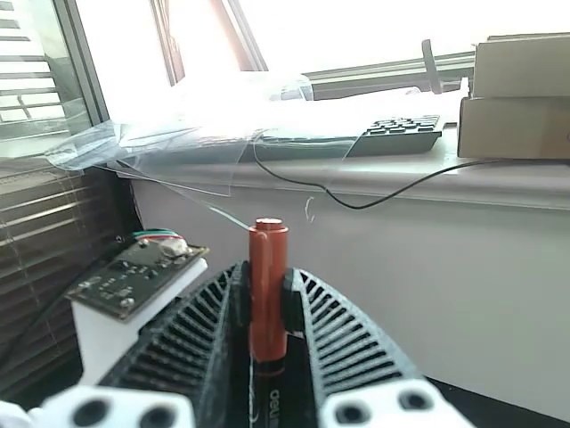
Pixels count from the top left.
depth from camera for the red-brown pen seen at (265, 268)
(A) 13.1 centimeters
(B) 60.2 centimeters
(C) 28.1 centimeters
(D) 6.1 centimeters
A
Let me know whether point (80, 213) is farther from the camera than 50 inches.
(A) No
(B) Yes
A
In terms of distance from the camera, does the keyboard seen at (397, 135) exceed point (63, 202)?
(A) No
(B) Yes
A
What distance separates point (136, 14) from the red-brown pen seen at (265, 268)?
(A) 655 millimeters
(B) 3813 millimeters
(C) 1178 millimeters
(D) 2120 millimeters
A
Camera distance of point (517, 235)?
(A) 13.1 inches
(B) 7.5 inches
A
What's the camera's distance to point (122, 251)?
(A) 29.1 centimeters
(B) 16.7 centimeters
B
